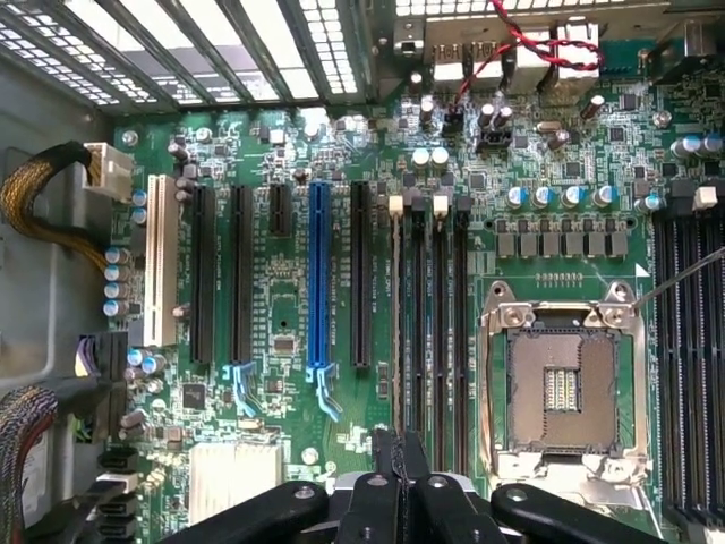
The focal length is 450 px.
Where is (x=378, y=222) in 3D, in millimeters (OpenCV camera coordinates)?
(9, -27, 224)

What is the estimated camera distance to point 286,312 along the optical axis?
228 mm

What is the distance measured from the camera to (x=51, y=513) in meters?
0.214

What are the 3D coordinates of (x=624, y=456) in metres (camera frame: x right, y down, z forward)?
(0.123, 0.083, 0.205)

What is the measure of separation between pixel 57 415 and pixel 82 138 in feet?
0.468

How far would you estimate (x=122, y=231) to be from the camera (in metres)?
0.238

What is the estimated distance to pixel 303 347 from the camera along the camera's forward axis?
0.741ft

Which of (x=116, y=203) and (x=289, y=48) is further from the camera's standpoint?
(x=116, y=203)

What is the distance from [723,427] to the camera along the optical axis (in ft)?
0.657

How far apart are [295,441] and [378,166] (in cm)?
14.5

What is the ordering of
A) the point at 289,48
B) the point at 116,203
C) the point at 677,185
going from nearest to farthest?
the point at 289,48, the point at 677,185, the point at 116,203

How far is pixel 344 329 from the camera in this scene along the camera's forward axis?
225 millimetres

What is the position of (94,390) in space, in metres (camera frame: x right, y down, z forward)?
(-0.107, 0.045, 0.177)

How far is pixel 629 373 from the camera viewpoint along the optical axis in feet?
0.683

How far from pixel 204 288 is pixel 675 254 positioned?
0.229 meters

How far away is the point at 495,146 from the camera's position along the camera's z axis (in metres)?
0.216

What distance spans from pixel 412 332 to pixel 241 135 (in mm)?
136

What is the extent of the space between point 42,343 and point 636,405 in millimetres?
278

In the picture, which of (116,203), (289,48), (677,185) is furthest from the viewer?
(116,203)

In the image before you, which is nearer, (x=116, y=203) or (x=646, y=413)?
(x=646, y=413)

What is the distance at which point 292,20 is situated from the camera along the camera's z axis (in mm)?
159

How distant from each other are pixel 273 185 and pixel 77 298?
0.114 meters
